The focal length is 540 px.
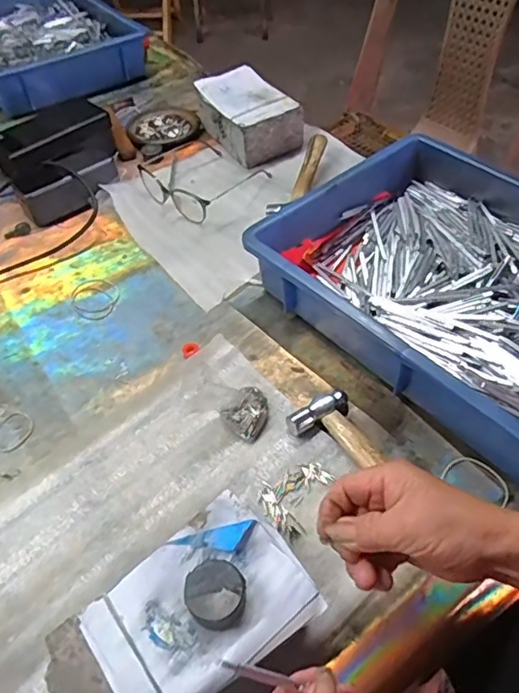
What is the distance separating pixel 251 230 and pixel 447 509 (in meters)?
0.340

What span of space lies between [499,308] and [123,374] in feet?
1.222

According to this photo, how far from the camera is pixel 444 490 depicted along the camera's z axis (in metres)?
0.327

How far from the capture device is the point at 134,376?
0.532 m

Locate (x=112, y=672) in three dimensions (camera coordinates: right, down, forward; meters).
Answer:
(-0.092, 0.202, 0.334)

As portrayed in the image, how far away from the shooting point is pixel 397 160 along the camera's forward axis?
2.102 ft

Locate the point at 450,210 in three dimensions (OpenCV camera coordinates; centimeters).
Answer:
(22.0, -15.7, 61.9)

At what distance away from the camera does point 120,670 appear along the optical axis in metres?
0.334

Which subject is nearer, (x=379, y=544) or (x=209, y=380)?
(x=379, y=544)

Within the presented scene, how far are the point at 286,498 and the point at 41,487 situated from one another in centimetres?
20.2

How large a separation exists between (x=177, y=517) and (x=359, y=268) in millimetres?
329

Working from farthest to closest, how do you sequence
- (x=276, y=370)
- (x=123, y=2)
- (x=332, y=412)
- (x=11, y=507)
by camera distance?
(x=123, y=2), (x=276, y=370), (x=332, y=412), (x=11, y=507)

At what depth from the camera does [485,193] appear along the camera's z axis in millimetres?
608

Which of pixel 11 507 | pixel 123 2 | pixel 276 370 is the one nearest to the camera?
pixel 11 507

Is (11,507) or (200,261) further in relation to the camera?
(200,261)

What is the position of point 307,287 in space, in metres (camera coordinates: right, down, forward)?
(0.045, -0.055, 0.502)

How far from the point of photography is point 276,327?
0.567 m

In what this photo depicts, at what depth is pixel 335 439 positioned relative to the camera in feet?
1.552

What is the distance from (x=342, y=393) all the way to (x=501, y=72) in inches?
73.28

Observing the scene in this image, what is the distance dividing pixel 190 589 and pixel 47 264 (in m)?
0.444

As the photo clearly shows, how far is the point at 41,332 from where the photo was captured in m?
0.570

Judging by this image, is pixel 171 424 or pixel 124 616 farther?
pixel 171 424

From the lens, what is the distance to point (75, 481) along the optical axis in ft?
1.467
